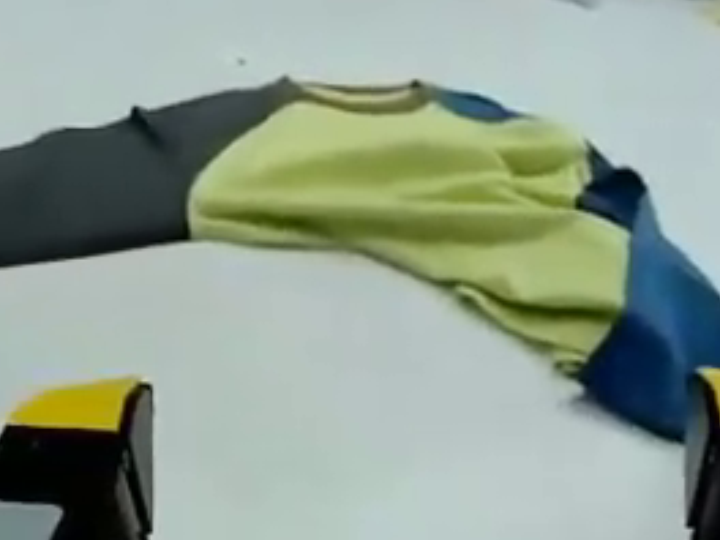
range delta pixel (388, 1) minus pixel (702, 331)	50 centimeters
camera-to-pixel (178, 28) distance	57 centimeters
nearer of pixel (424, 388) and pixel (320, 12)	pixel (424, 388)
the white table located at (361, 511) depth estimate	20 centimeters
pixel (20, 244) camera distance	28 centimeters
pixel (20, 377) camera range	22 centimeters
